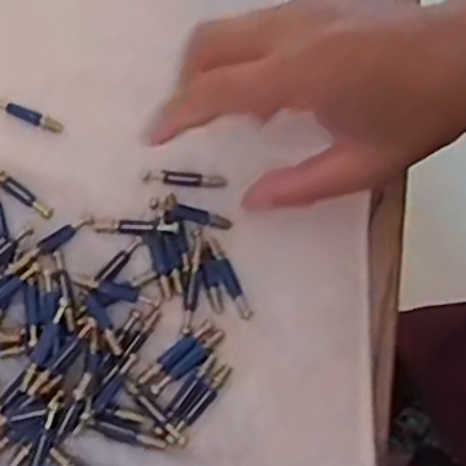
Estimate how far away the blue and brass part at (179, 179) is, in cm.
37.7
